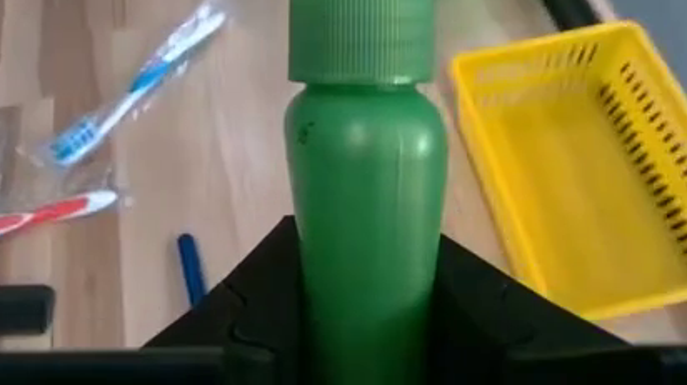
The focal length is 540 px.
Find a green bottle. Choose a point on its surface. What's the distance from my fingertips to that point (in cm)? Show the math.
Where the fingertips would meet: at (355, 231), depth ≈ 10.9 cm
Green bottle: at (366, 132), depth ≈ 7.4 cm
Forward = object depth − fingertip depth = 7.4 − 10.9 = -3.5 cm
Right of the fingertips ≈ -0.2 cm
Down from the fingertips ≈ -1.9 cm
Distance = √(forward² + right² + down²) = √((-3.5)² + (-0.2)² + (-1.9)²) = 4.0 cm
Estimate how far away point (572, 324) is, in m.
0.063
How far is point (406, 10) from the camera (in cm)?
7.8
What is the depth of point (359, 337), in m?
0.077
